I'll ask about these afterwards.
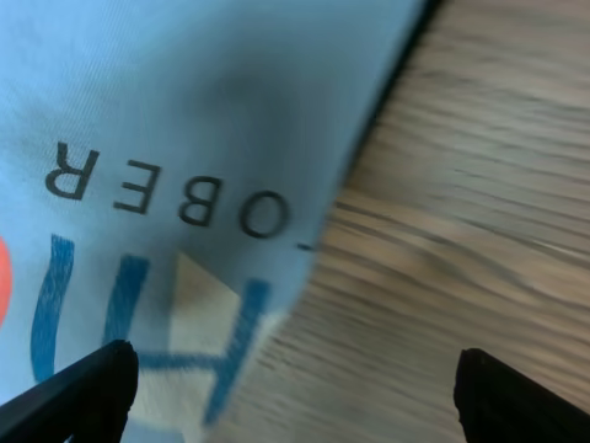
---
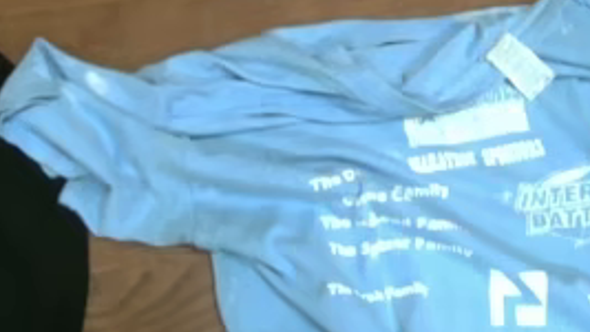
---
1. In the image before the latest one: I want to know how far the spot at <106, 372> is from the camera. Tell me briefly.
It's 3 in away.
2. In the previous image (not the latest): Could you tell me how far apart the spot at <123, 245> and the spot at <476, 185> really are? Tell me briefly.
Somewhere around 4 in.
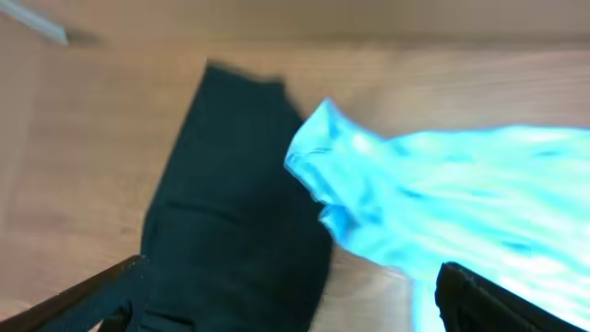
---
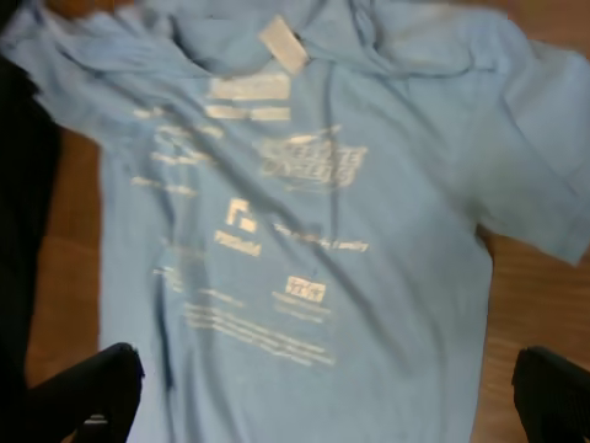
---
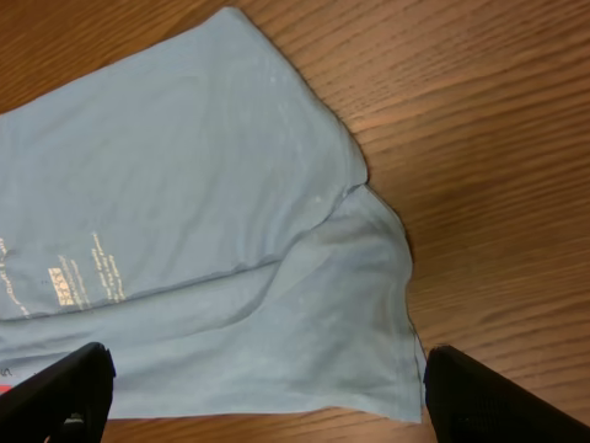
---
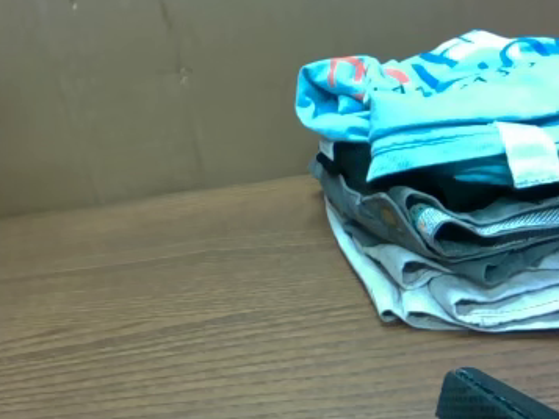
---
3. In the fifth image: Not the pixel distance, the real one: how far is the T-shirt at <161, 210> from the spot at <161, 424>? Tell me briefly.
About 9 in apart.
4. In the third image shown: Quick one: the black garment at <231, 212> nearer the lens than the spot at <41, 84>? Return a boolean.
True
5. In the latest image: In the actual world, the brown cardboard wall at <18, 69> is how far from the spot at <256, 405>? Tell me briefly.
My estimate is 19 in.
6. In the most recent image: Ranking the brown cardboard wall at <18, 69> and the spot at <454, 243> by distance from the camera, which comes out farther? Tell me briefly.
Farther: the brown cardboard wall at <18, 69>
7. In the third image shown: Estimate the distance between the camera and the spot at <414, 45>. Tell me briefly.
The depth is 13 in.
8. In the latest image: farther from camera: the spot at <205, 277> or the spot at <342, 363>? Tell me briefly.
The spot at <205, 277> is the farther one.
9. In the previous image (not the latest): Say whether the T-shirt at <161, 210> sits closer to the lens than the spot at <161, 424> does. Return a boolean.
True
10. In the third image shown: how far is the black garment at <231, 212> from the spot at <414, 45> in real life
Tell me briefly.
It's about 11 in.
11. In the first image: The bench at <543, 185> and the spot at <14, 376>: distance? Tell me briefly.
Around 7 in, point to point.
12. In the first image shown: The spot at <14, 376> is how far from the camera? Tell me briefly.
The camera is 5 in from the spot at <14, 376>.
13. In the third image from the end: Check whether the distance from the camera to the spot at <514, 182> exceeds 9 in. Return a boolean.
True
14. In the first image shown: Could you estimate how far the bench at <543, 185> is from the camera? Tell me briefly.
The camera is 5 in from the bench at <543, 185>.
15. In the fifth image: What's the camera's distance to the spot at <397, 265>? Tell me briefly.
Somewhere near 12 in.
